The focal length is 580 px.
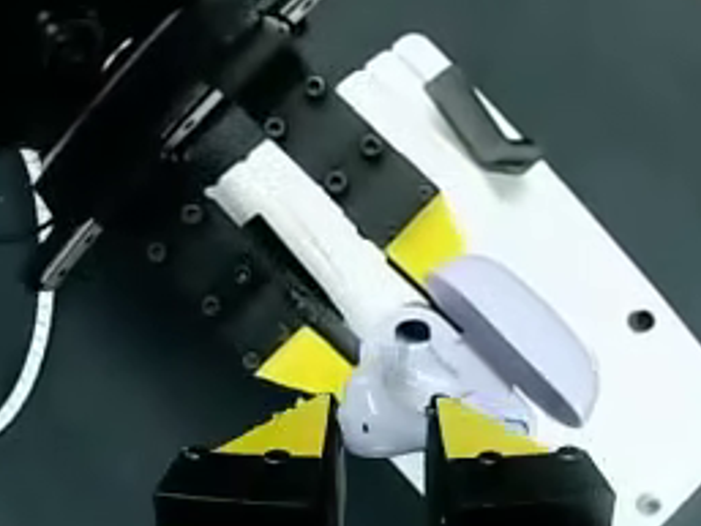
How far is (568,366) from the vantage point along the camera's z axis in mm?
113

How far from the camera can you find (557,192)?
285 mm

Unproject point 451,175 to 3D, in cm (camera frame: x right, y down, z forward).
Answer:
(5.2, -4.4, 29.0)

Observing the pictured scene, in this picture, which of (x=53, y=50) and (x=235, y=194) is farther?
(x=235, y=194)

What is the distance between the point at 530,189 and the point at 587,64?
91 millimetres

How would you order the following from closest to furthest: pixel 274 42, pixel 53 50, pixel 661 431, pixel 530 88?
pixel 53 50
pixel 274 42
pixel 661 431
pixel 530 88

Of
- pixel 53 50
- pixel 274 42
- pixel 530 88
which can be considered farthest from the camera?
pixel 530 88

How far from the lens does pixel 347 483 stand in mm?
281

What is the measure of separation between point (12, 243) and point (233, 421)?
172 mm

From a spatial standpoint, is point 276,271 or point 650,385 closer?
point 276,271

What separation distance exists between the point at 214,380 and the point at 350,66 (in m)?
0.19

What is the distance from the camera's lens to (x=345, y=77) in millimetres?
310

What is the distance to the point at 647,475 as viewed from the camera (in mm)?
262

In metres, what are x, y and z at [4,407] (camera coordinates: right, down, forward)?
(-0.207, 0.093, 0.295)

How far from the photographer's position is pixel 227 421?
28.9 cm

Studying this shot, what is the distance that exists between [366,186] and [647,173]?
227mm

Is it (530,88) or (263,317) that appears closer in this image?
(263,317)

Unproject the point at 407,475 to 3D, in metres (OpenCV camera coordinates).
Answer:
(0.027, 0.107, 0.273)

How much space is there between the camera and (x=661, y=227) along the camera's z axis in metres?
0.29

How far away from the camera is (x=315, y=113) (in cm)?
13.7

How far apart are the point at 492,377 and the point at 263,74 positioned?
0.298ft

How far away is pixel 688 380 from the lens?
0.27 m
